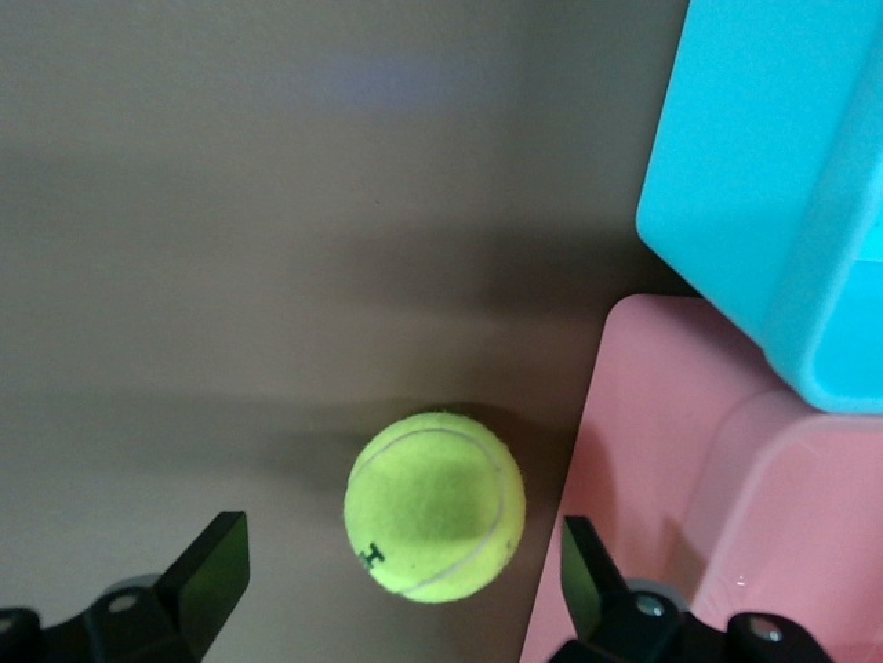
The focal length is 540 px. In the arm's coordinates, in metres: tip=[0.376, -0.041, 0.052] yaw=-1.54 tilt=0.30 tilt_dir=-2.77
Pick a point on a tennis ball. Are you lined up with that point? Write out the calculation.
Tennis ball: at (433, 503)
Spot straight below the gripper: (407, 502)
Offset right in the picture ≈ 0.009 m
Offset up in the picture ≈ 0.000 m
Picture right, in the arm's axes = (cos(yaw), sin(yaw)) = (cos(-1.54), sin(-1.54)) = (0.031, -1.000)
Picture up, in the arm's axes = (-sin(yaw), cos(yaw)) = (1.000, 0.031)
Move = offset right * picture right + offset up * picture up = 0.009 * (0.031, -1.000) + 0.000 * (1.000, 0.031) = (0.000, -0.009) m
New position = tip + move = (0.376, -0.041) + (0.000, -0.009) = (0.376, -0.050) m
Distance to move = sqrt(0.000^2 + (-0.009)^2) = 0.009 m
Lined up (within 0.02 m)? 0.009 < 0.02, so yes
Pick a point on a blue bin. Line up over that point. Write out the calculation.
Blue bin: at (762, 203)
Spot straight below the gripper: (407, 502)
Offset right in the picture ≈ 0.086 m
Offset up in the picture ≈ 0.097 m
Picture right, in the arm's axes = (cos(yaw), sin(yaw)) = (cos(-1.54), sin(-1.54)) = (0.031, -1.000)
Picture up, in the arm's axes = (-sin(yaw), cos(yaw)) = (1.000, 0.031)
Move = offset right * picture right + offset up * picture up = 0.086 * (0.031, -1.000) + 0.097 * (1.000, 0.031) = (0.100, -0.083) m
New position = tip + move = (0.376, -0.041) + (0.100, -0.083) = (0.476, -0.124) m
Distance to move = sqrt(0.100^2 + (-0.083)^2) = 0.130 m
Lined up before the move (within 0.02 m)? 0.130 >= 0.02, so no
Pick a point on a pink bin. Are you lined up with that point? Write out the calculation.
Pink bin: at (725, 491)
Spot straight below the gripper: (407, 502)
Offset right in the picture ≈ 0.073 m
Offset up in the picture ≈ 0.035 m
Picture right, in the arm's axes = (cos(yaw), sin(yaw)) = (cos(-1.54), sin(-1.54)) = (0.031, -1.000)
Picture up, in the arm's axes = (-sin(yaw), cos(yaw)) = (1.000, 0.031)
Move = offset right * picture right + offset up * picture up = 0.073 * (0.031, -1.000) + 0.035 * (1.000, 0.031) = (0.037, -0.072) m
New position = tip + move = (0.376, -0.041) + (0.037, -0.072) = (0.413, -0.113) m
Distance to move = sqrt(0.037^2 + (-0.072)^2) = 0.081 m
Lined up (within 0.02 m)? 0.081 >= 0.02, so no
